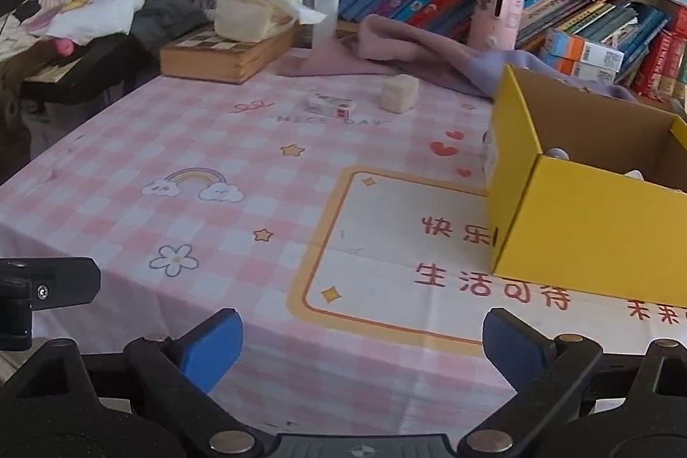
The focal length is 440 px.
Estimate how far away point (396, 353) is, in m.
0.283
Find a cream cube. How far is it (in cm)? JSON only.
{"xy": [400, 93], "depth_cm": 56.1}
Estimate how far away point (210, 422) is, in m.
0.061
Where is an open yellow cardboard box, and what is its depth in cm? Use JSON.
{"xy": [609, 242], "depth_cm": 30.6}
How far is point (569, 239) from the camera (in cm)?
31.2
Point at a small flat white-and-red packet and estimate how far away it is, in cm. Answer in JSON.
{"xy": [330, 105], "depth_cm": 55.0}
